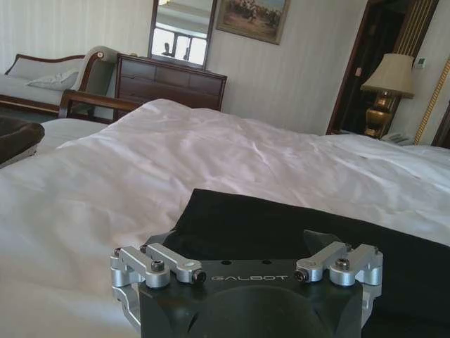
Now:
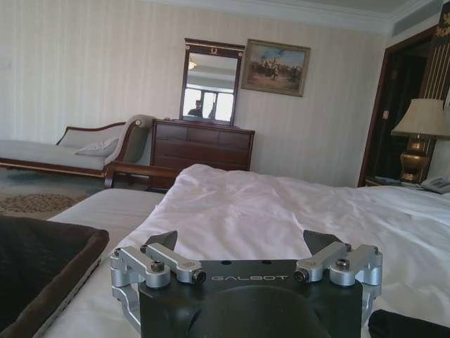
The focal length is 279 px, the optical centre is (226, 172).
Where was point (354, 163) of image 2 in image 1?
[322, 119]
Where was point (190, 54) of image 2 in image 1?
out of view
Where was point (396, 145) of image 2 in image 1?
[363, 103]
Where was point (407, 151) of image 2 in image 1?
[373, 106]
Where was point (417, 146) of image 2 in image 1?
[383, 103]
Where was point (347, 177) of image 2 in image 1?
[315, 132]
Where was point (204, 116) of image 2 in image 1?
[176, 58]
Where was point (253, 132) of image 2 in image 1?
[225, 78]
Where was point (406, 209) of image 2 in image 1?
[364, 152]
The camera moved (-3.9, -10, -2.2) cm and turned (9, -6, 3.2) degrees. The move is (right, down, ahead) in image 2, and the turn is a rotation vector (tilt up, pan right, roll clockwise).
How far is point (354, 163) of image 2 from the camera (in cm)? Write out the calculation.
Same point in image 1: (322, 119)
Lens distortion: small
Without the rotation = (322, 119) rotated by (-9, 6, -3.2) degrees = (352, 156)
Disparity in y = 156 - 163 = -7 px, too small to triangulate
Depth by eye ≈ 367.6 cm
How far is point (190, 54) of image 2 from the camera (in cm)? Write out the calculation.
Same point in image 1: out of view, so can't triangulate
Depth by eye ≈ 337.9 cm
